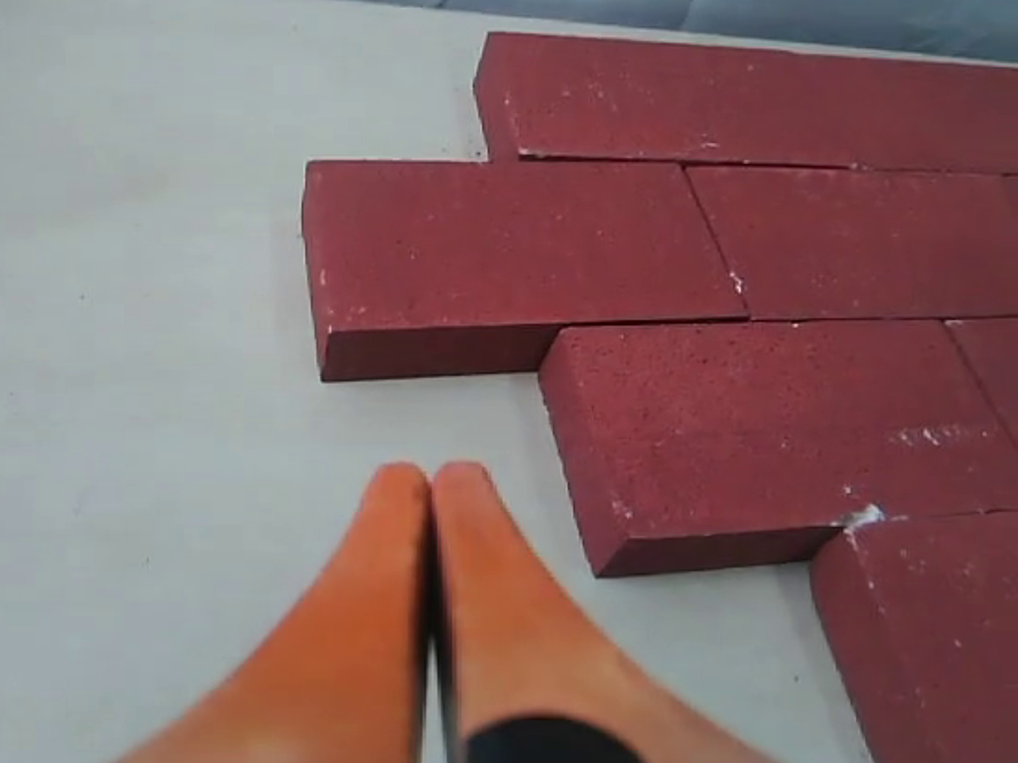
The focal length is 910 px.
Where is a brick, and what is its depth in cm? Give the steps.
Location: (723, 445)
Endpoints: (561, 455), (997, 421)
Size in the image = √((997 - 561)² + (455 - 421)²) = 437 px
Real size ≈ 24.1 cm
Distance from the camera = focal length × real size / size in the image = 910 × 24.1 / 437 = 50.2 cm
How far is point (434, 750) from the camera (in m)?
0.375
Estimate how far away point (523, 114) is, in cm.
57.9
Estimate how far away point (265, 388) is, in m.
0.484
